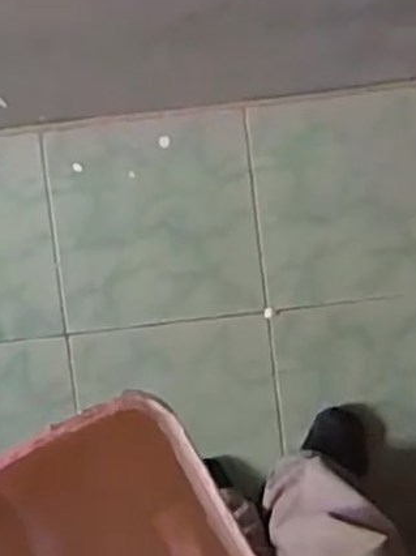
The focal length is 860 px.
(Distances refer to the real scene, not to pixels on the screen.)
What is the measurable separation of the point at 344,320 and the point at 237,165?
27.3 centimetres

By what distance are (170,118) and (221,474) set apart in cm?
51.7

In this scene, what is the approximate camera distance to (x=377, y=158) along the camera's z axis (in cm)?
124.7

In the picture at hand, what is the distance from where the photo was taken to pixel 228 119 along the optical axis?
125.1 centimetres

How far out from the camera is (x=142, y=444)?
0.426 metres

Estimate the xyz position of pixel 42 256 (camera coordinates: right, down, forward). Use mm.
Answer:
(-241, -31, 1254)

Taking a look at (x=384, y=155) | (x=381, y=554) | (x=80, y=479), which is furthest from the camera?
(x=384, y=155)

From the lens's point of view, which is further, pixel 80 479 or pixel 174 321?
pixel 174 321

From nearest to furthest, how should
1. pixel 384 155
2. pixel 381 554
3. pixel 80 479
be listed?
1. pixel 80 479
2. pixel 381 554
3. pixel 384 155

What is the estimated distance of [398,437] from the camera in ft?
4.204

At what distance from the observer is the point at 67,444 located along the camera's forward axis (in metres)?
0.419

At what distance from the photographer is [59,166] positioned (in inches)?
49.74

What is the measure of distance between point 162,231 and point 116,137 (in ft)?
0.486

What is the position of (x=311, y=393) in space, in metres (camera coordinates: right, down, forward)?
(0.151, 0.170, 1.259)

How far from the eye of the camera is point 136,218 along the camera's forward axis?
4.133 feet

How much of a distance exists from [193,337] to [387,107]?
427mm

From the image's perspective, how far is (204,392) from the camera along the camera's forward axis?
1.265 metres

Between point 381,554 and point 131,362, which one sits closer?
point 381,554

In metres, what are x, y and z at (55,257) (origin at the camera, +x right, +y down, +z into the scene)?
(-0.222, -0.029, 1.256)

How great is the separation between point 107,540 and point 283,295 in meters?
0.857

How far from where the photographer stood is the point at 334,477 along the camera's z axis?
1.110 metres

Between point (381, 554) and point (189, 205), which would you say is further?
point (189, 205)

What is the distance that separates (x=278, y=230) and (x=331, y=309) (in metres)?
0.139
